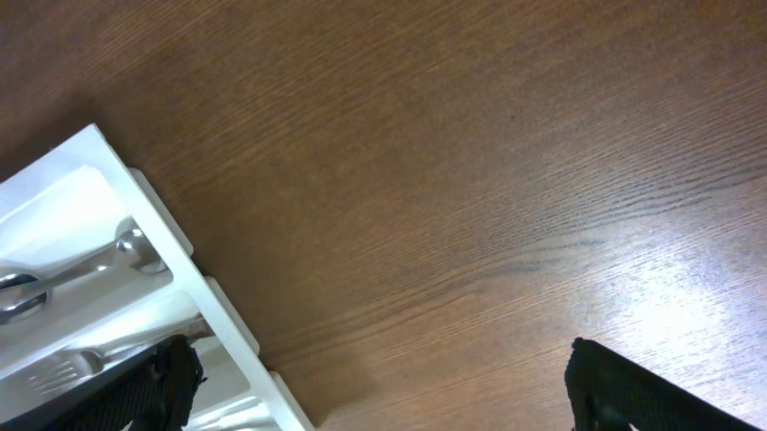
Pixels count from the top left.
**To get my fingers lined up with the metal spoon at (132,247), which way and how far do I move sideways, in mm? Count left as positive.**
207

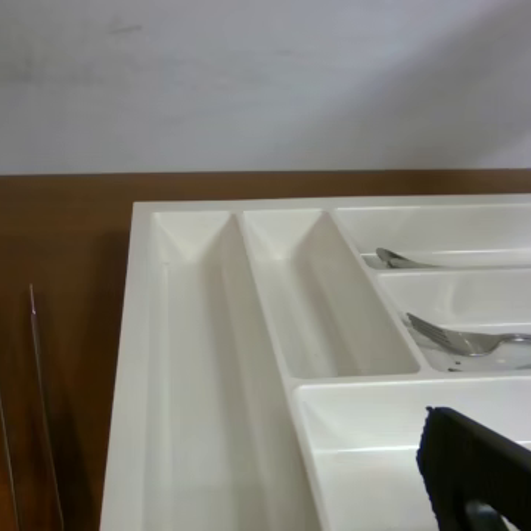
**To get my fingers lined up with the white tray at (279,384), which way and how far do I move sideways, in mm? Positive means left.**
-46

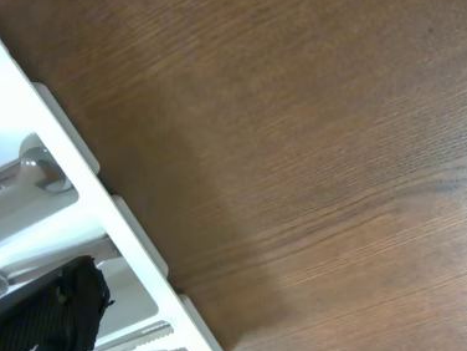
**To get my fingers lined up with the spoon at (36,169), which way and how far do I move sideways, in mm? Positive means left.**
207

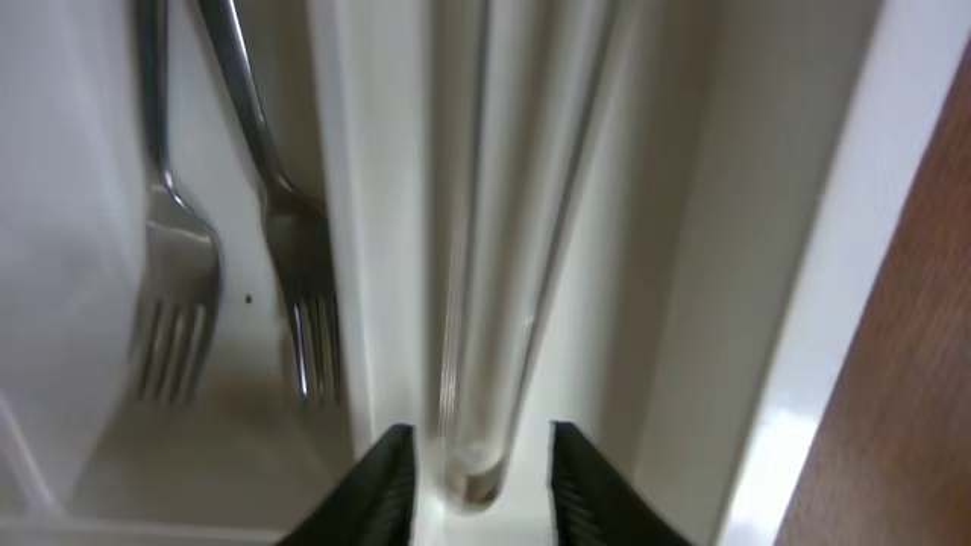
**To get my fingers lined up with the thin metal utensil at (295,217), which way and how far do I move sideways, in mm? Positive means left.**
58

